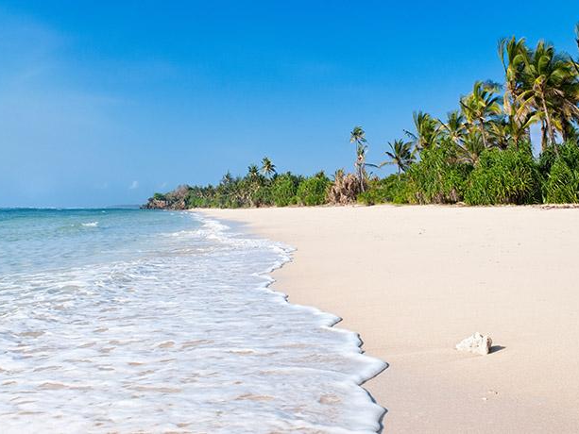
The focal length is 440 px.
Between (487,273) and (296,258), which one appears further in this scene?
(296,258)

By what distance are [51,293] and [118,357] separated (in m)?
3.46

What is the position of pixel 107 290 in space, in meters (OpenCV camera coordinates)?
(-2.67, 1.07, 6.44)

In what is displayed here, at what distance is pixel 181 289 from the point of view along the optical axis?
253 inches

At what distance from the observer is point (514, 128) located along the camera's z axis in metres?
34.7

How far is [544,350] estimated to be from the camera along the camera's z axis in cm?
310

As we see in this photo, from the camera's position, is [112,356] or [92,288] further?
[92,288]

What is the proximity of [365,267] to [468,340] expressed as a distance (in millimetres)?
4190

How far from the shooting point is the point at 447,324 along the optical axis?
3936 mm

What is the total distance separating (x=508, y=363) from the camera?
2937 mm

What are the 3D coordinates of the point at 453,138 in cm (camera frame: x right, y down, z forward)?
(1746, -838, 4704)

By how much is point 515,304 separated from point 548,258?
323 cm

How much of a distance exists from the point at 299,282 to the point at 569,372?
4.29 meters

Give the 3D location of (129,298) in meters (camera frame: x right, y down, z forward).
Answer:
(-2.12, 1.09, 5.85)

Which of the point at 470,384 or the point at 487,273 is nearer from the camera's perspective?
the point at 470,384

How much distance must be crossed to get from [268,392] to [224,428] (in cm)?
50

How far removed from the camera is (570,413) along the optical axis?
7.34ft

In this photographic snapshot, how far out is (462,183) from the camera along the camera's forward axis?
34383 millimetres

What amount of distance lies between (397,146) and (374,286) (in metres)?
54.6

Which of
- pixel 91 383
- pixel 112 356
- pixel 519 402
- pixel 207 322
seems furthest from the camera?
pixel 207 322

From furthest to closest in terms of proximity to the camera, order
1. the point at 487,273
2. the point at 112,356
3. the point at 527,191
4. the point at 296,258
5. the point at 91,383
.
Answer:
1. the point at 527,191
2. the point at 296,258
3. the point at 487,273
4. the point at 112,356
5. the point at 91,383

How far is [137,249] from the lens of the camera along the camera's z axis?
1315 centimetres

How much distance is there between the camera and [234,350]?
11.5ft
